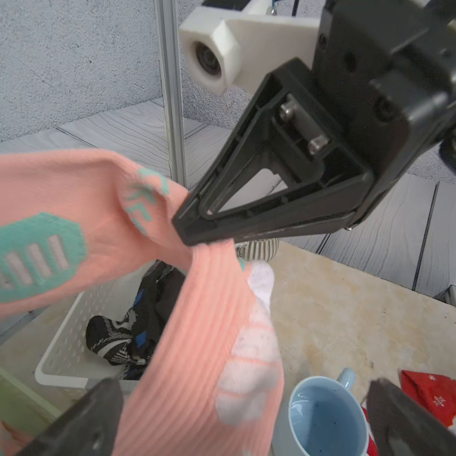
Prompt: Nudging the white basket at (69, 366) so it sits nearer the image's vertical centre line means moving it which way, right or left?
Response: right

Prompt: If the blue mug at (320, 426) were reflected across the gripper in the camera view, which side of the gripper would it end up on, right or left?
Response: left

